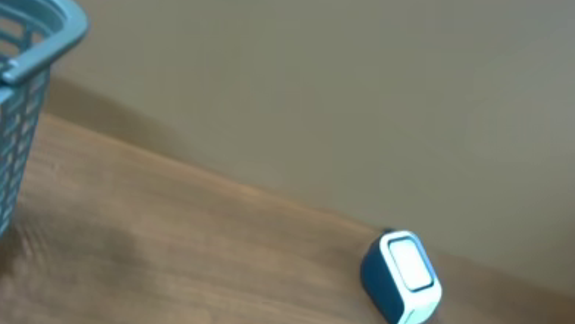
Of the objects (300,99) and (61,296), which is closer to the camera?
(61,296)

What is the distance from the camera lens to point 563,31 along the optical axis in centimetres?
64.3

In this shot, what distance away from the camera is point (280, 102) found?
2.376 ft

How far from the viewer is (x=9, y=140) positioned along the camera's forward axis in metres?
0.38

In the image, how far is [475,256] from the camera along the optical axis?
2.942 feet

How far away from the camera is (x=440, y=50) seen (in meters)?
0.67

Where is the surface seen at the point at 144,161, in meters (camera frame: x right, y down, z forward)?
(-0.222, 0.000, 0.745)

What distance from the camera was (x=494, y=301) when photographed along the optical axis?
2.685ft

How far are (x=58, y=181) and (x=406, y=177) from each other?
53.1 centimetres

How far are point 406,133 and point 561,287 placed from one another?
50.4 cm

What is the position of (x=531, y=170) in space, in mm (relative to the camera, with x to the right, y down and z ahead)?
(398, 14, 777)

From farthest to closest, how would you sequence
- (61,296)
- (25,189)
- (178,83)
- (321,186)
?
1. (321,186)
2. (178,83)
3. (25,189)
4. (61,296)

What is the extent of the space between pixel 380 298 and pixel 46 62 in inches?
20.76

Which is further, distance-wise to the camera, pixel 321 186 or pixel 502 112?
pixel 321 186

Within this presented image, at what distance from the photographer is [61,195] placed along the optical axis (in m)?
0.62

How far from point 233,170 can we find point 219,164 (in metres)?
0.02

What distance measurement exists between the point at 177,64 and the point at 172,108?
74 mm

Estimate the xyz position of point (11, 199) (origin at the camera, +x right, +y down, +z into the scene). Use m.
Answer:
(-0.284, 0.039, 0.485)

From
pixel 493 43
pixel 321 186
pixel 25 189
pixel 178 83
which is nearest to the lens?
pixel 25 189

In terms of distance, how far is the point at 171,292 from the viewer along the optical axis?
1.867ft

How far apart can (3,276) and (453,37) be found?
0.62m

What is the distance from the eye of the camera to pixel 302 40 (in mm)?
666

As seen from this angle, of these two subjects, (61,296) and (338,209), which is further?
(338,209)
